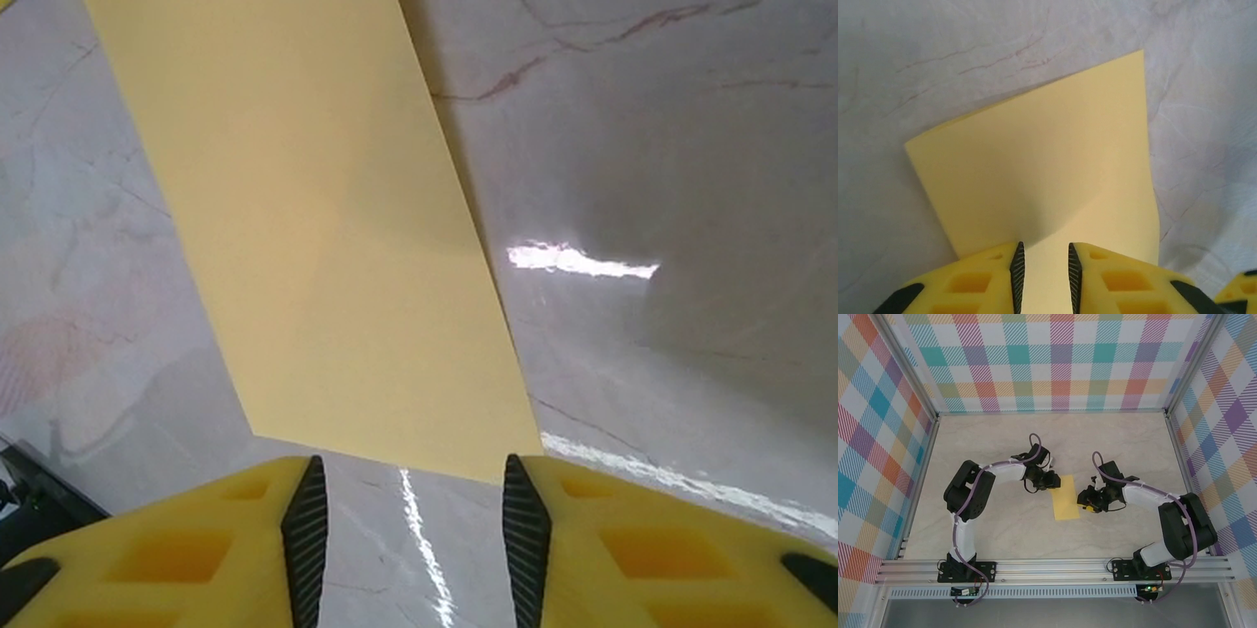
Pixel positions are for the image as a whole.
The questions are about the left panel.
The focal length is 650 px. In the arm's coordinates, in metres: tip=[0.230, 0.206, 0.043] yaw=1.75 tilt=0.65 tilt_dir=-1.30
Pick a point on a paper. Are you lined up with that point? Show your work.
Paper: pixel (296, 175)
Going straight down, the gripper lands at: (533, 358)
Gap right in the image ≈ -0.058 m
Gap up in the image ≈ 0.022 m
Image right, in the arm's axes = (cos(yaw), sin(yaw)) = (cos(1.75), sin(1.75)) = (-0.178, 0.984)
Image up, in the arm's axes = (-sin(yaw), cos(yaw)) = (-0.984, -0.178)
Move = gap right × image right + gap up × image up = -0.058 × (-0.178, 0.984) + 0.022 × (-0.984, -0.178) = (-0.011, -0.061) m
Goal = tip + move = (0.230, 0.206) + (-0.011, -0.061) = (0.219, 0.145) m
Length of the move = √((-0.011)² + (-0.061)²) = 0.062 m
Lined up (within 0.02 m)? 0.062 ≥ 0.02, so no
